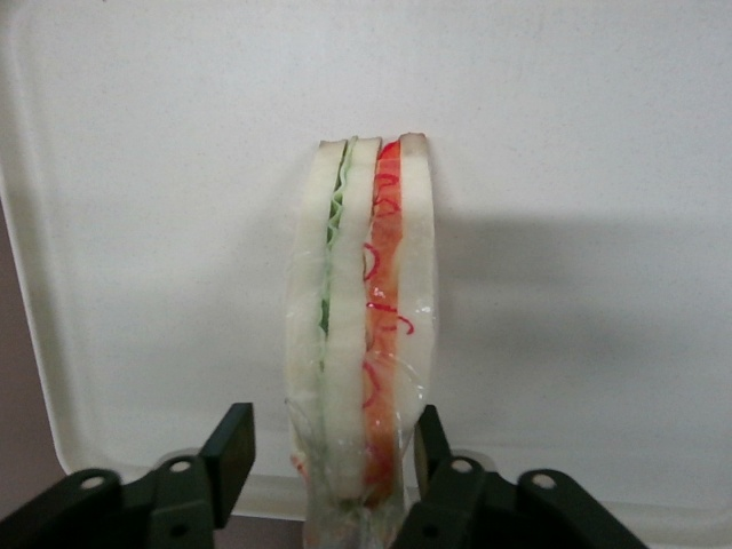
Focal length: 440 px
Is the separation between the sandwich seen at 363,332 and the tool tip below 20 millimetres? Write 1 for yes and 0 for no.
0
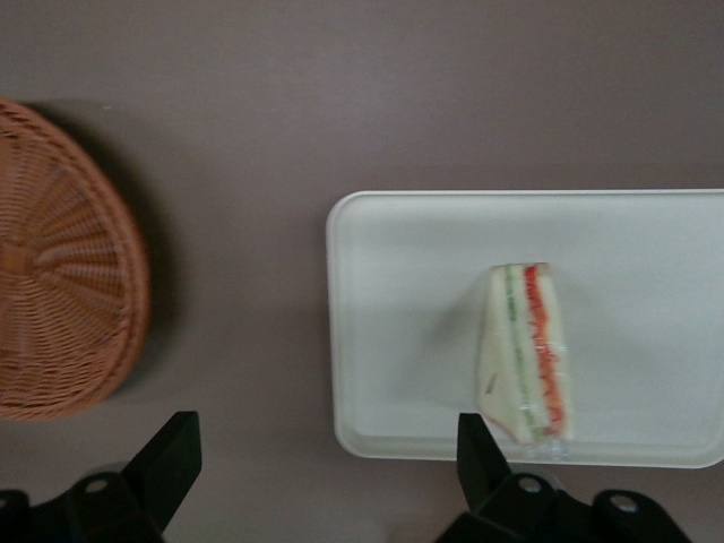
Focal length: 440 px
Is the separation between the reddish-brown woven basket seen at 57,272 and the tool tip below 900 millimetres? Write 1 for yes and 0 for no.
1
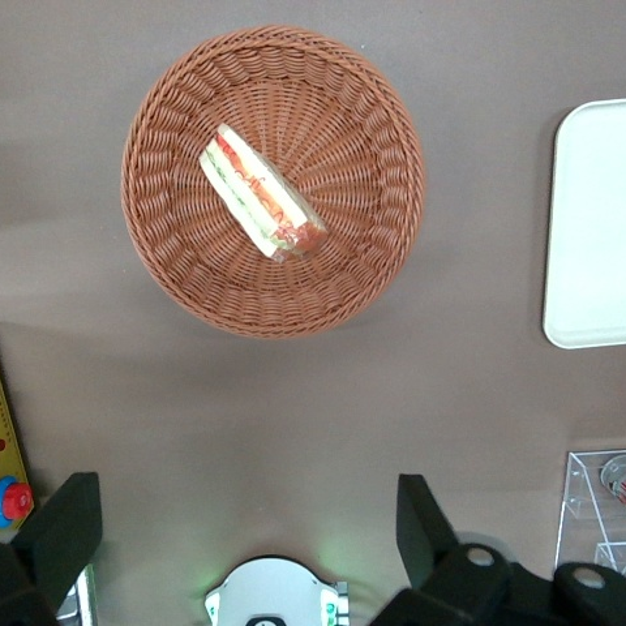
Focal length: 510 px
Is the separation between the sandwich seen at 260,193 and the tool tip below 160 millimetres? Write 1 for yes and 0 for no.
0
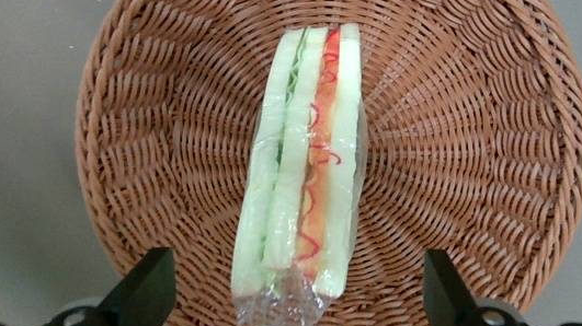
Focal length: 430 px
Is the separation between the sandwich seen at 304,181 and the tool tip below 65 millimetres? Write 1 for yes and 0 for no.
1
